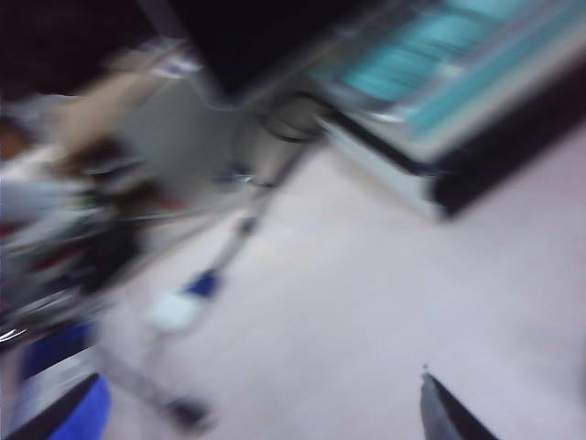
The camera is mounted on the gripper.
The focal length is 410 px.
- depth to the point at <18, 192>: 22.1 in
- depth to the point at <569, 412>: 10.8 in
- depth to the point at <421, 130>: 15.1 in
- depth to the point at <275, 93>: 21.1 in
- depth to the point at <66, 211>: 22.4 in
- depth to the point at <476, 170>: 15.6 in
